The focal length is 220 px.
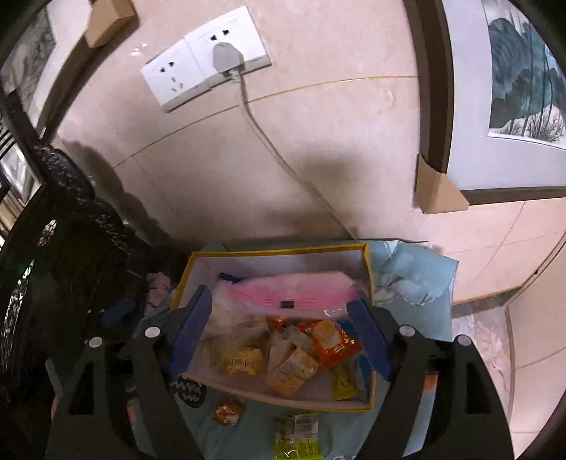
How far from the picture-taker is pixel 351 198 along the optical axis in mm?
343

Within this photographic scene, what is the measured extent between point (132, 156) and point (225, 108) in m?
0.22

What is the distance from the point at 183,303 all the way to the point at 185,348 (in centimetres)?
32.7

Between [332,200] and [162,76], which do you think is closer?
[162,76]

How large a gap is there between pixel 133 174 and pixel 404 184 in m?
0.51

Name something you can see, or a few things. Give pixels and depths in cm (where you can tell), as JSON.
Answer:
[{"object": "blurred pink packet", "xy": [293, 291]}, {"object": "teal cloth", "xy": [414, 283], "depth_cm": 32.7}, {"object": "green-yellow packet", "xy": [296, 437]}, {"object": "small orange wrapped snack", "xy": [228, 411], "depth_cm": 26.6}, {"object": "yellow-rimmed white cardboard box", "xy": [368, 279], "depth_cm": 27.5}]

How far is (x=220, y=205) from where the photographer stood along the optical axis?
401 mm

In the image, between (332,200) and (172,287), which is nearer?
(332,200)

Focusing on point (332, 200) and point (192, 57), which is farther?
point (332, 200)

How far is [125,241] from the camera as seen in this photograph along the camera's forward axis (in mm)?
419

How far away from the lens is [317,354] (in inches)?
10.65

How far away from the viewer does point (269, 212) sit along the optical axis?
401 millimetres

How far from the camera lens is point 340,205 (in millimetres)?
360

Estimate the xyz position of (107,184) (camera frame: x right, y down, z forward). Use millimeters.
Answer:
(-418, -114, 394)

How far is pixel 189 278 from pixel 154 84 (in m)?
0.34

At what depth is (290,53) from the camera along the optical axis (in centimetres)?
18.5

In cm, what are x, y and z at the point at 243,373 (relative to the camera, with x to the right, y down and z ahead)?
(-5.7, 21.5, 27.7)

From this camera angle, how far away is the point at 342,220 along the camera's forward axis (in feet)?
1.27
